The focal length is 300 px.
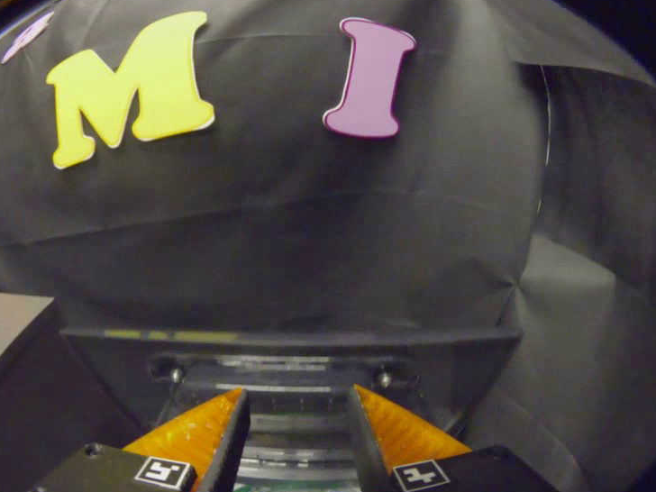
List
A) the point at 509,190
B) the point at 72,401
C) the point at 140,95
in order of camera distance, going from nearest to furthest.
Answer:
the point at 72,401 → the point at 140,95 → the point at 509,190

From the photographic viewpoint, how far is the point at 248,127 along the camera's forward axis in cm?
46.5

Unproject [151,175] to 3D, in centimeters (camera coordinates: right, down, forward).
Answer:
(-32.0, -16.4, 46.8)

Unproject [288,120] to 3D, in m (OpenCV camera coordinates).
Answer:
(-0.063, -0.255, 0.473)

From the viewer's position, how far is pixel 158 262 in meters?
0.568

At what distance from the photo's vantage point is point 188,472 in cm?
5.0

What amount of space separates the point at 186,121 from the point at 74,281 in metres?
0.539

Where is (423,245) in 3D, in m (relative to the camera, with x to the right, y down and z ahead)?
(0.206, -0.006, 0.621)

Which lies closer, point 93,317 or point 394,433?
point 394,433

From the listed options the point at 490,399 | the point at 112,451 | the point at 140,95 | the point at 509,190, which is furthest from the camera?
the point at 490,399

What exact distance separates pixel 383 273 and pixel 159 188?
525 millimetres

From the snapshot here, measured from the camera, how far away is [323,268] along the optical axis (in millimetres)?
654

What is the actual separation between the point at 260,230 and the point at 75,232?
1.437ft

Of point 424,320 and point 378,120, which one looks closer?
point 378,120

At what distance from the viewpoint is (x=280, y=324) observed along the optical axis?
0.725 m

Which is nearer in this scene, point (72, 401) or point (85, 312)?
point (72, 401)

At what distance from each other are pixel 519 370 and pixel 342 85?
0.736 m

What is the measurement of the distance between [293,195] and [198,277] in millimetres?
292

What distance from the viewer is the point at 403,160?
1.804 feet

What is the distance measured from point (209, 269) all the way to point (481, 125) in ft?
2.131

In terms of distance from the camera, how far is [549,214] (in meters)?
0.453

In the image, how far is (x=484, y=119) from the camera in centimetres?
45.0

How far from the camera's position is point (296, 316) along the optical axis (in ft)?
2.360
